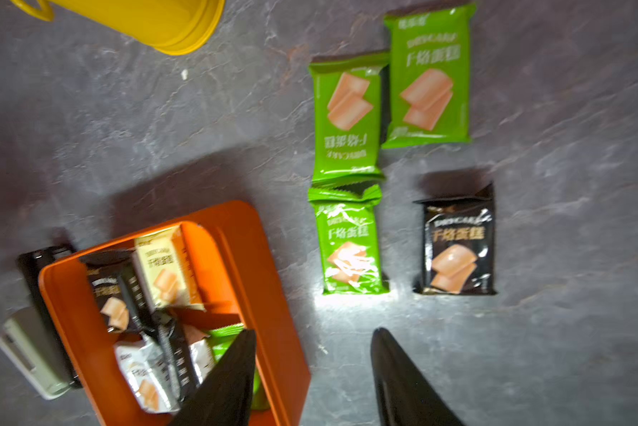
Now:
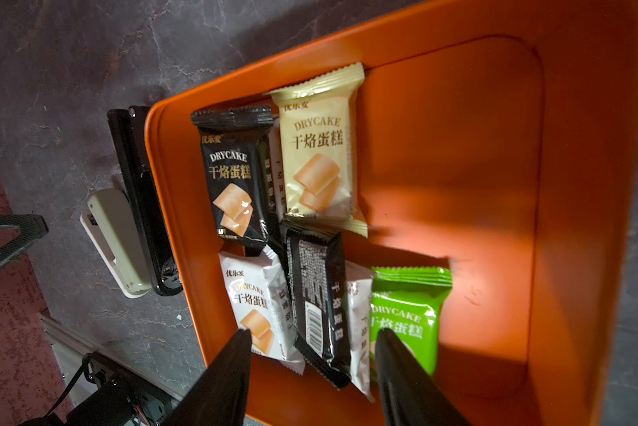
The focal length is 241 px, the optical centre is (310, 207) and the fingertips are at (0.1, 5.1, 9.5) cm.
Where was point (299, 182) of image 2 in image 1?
[157, 286]
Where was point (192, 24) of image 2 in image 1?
[78, 189]
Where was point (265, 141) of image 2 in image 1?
[130, 266]
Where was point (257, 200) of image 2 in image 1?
[128, 304]
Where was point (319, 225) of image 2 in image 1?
[173, 310]
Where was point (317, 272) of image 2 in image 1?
[168, 344]
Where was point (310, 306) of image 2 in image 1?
[172, 367]
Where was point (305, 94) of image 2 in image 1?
[149, 236]
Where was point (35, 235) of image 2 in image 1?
out of view
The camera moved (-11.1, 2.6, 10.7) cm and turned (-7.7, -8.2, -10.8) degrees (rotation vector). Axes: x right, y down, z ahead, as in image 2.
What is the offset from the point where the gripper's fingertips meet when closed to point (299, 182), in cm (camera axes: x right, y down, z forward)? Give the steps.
Match in image 1: (157, 286)
Lens distortion: small
Without the rotation = (157, 286) rotated by (7.7, 8.2, 10.8) degrees = (197, 223)
Disparity in x = 197 - 299 = -102 px
Pixels from centre = 197 - 310 = -113 px
Depth = (focal length * move right - pixels from centre * move ahead) / disparity = (241 * (-11.1) - (-113) * 10.7) / (-102) = (-2675.1 - (-1209.1)) / (-102) = -1466 / (-102) = 14.4 cm
Right of the camera = (x - centre x) * depth / focal length = (299 - 310) * 14.4 / 241 = -0.7 cm
Down from the camera = (y - centre y) * depth / focal length = (182 - 207) * 14.4 / 241 = -1.5 cm
Offset = (right, down, depth) - fingertips = (-0.7, -1.5, 14.4) - (0.1, 5.1, 9.5) = (-0.8, -6.6, 4.9) cm
If I closed now, would that point be between the fingertips? no
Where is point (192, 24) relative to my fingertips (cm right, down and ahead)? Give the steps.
Match in image 1: (78, 189)
Lens distortion: small, but non-square pixels can throw off triangulation
Depth ~ 17.1 cm
Right of the camera ~ -8.4 cm
Down from the camera ~ -12.1 cm
Offset = (right, down, depth) - fingertips = (-8.4, -12.1, 17.1) - (0.1, 5.1, 9.5) = (-8.5, -17.2, 7.6) cm
If I closed now, would that point be between the fingertips? no
